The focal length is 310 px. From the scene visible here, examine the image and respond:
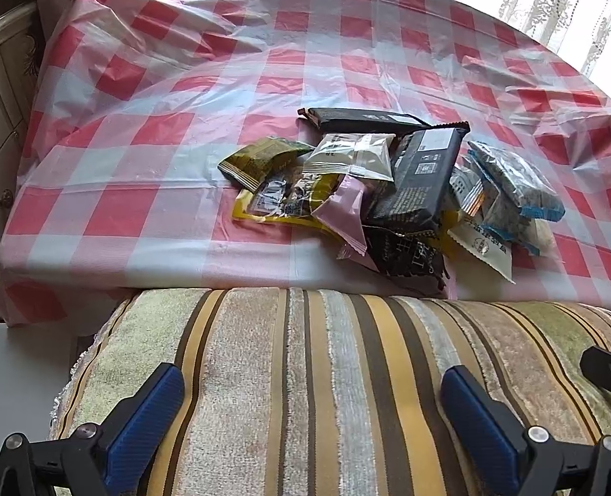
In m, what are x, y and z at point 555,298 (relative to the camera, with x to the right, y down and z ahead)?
(0.230, 0.039, 0.211)

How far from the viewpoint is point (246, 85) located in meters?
0.342

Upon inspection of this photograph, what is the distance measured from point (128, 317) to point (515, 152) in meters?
0.481

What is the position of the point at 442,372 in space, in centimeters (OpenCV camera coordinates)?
(5.6, 5.0, 10.9)

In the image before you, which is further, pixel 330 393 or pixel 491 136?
pixel 491 136

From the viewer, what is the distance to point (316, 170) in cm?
21.2

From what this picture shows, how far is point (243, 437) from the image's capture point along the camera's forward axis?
0.290 feet

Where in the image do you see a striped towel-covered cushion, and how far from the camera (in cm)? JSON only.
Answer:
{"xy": [317, 408], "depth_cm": 9.8}

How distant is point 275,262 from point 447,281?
0.386 feet

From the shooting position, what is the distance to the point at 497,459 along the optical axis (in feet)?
0.192

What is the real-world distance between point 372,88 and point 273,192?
10.12 inches

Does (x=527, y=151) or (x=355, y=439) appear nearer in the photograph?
(x=355, y=439)

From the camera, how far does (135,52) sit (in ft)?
1.011

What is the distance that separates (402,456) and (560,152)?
54.5cm

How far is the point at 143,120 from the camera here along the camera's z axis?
0.285 meters

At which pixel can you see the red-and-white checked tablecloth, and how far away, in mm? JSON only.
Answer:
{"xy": [168, 98], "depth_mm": 315}

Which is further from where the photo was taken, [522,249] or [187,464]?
[522,249]

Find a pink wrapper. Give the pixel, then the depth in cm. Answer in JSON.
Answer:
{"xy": [347, 212], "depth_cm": 18.0}

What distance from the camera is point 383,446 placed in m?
0.084

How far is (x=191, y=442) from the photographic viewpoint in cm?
8.4
